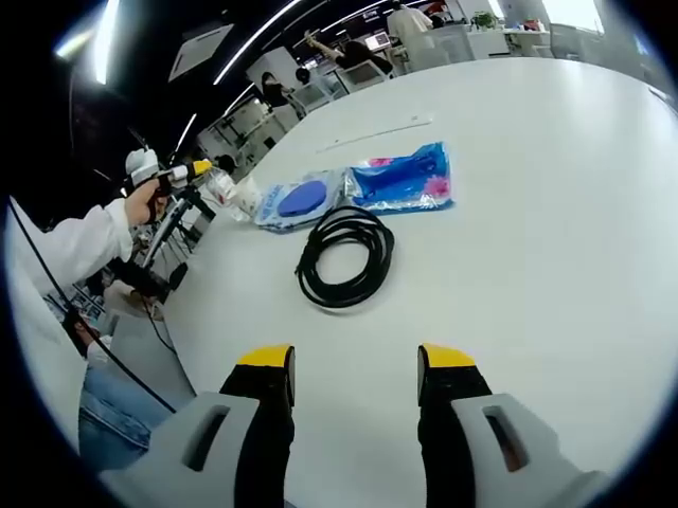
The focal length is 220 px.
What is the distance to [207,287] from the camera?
0.407 meters

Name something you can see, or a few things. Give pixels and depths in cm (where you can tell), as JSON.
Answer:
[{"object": "coiled black cable", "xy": [344, 257]}, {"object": "blue disc", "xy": [300, 198], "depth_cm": 37.8}, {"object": "blue packet", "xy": [405, 177], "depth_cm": 25.6}, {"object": "bottle", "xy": [217, 187], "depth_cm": 42.2}]

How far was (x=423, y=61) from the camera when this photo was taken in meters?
1.017

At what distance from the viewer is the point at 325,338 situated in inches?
7.79

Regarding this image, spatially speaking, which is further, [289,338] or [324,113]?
[324,113]

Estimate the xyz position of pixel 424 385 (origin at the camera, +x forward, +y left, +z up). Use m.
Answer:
(0.076, -0.030, -0.057)

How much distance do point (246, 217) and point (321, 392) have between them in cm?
43.9

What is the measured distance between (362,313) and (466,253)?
4.20 inches

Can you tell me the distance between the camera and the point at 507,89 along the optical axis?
303mm

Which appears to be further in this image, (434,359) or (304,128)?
(304,128)

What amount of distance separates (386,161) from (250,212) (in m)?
0.302

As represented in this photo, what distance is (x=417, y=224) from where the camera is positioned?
22.5 centimetres

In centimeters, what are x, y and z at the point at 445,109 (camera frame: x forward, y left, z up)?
(35.6, -19.0, 27.5)

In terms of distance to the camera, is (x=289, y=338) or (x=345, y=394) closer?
(x=345, y=394)

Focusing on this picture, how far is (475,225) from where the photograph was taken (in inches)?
7.37

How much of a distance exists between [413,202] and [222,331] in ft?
1.063

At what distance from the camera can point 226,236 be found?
517 millimetres

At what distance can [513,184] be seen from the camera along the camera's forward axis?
18.6 cm
